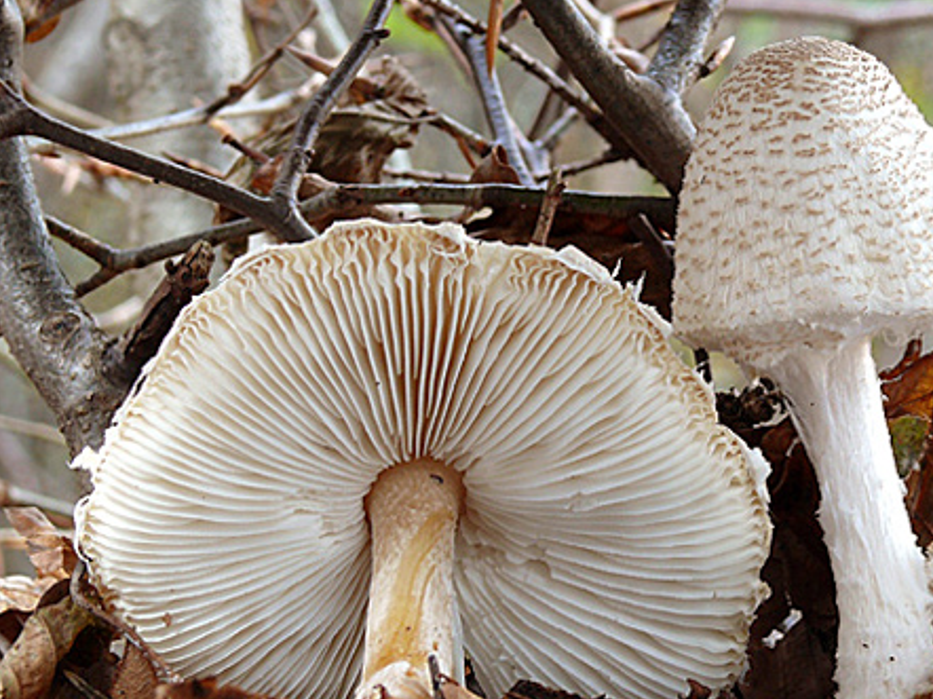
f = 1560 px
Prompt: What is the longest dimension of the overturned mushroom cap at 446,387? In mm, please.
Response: 102 mm

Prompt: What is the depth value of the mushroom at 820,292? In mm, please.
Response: 214 mm

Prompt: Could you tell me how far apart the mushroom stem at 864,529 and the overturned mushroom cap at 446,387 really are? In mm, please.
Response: 66 mm

